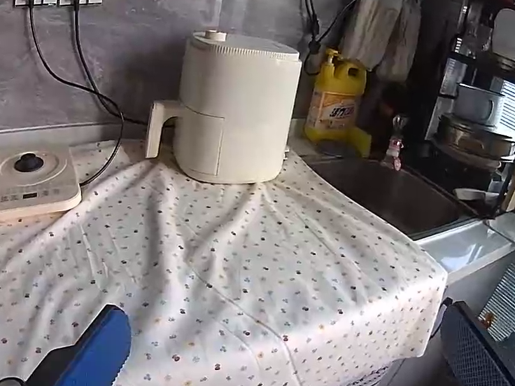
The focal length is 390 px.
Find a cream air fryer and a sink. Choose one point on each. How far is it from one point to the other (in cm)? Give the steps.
Cream air fryer: at (237, 116), depth: about 65.5 cm
Sink: at (386, 192), depth: about 100.7 cm
Offset across the image: about 37.2 cm
Depth offset = 100.7 - 65.5 = 35.2 cm
Straight-line distance = sqrt(offset across the image^2 + depth offset^2) = sqrt(37.2^2 + 35.2^2) = 51.2 cm
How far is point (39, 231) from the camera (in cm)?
49.4
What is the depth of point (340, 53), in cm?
94.0
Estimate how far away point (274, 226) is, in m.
0.640
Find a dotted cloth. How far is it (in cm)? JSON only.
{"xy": [183, 281], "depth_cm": 48.3}
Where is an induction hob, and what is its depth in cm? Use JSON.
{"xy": [30, 186], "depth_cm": 54.5}
